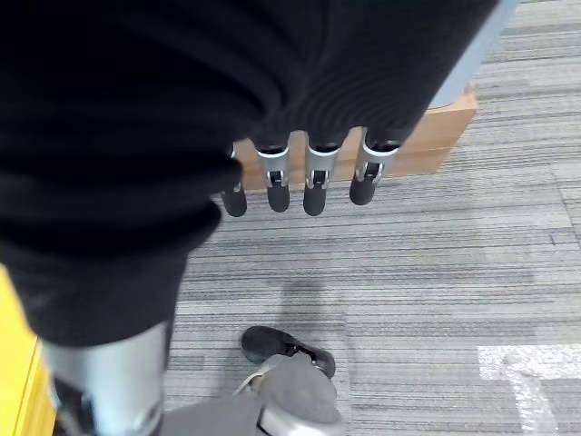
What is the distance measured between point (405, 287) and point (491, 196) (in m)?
0.255

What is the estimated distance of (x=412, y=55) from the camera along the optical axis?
6.6 centimetres

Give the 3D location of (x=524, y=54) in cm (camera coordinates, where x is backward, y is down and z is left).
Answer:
(-65.0, -41.1, -56.9)

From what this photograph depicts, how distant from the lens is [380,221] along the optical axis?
0.589m

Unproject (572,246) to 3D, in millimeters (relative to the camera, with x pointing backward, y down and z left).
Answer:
(-524, 24, -545)

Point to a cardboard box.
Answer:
(444,126)

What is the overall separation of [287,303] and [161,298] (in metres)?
0.502

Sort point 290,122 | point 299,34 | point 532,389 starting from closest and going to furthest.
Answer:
point 299,34 → point 290,122 → point 532,389

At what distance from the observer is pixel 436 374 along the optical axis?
50.2 centimetres

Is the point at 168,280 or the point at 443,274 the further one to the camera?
the point at 443,274

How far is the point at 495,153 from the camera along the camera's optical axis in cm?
59.8

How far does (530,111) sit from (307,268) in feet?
1.933

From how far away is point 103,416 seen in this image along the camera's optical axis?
0.270 feet

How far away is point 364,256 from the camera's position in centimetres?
57.3

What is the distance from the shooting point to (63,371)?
72 mm

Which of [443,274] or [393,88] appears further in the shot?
[443,274]

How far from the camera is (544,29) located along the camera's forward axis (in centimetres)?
64.9
